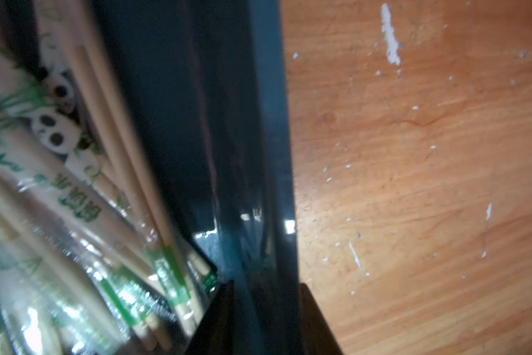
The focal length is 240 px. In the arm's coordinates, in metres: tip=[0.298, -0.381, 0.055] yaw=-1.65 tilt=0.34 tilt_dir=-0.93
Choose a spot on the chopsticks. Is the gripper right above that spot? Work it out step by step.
Chopsticks: pixel (26, 211)
Going straight down, the gripper lands at: (243, 246)
Offset right in the picture ≈ -0.082 m
Offset up in the picture ≈ 0.034 m
Picture right, in the arm's axes = (cos(yaw), sin(yaw)) = (cos(-1.65), sin(-1.65)) = (-0.079, -0.997)
Picture up, in the arm's axes = (-sin(yaw), cos(yaw)) = (0.997, -0.079)
Move = offset right × picture right + offset up × picture up = -0.082 × (-0.079, -0.997) + 0.034 × (0.997, -0.079) = (0.040, 0.079) m
Target = tip + move = (0.298, -0.381) + (0.040, 0.079) = (0.338, -0.302) m
Length of the move = √(0.040² + 0.079²) = 0.089 m
Lined up (within 0.02 m)? 0.089 ≥ 0.02, so no
